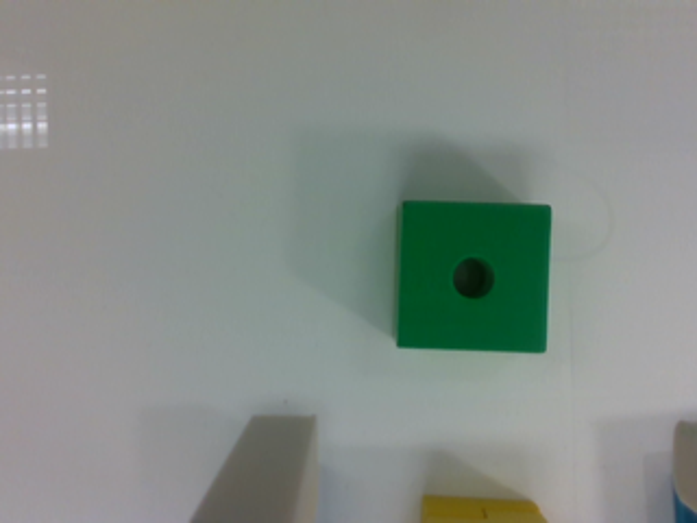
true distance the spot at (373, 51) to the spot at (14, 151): 16 centimeters.
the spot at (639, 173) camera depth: 30 centimeters.
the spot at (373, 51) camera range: 29 centimeters.
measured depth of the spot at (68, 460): 30 centimeters.
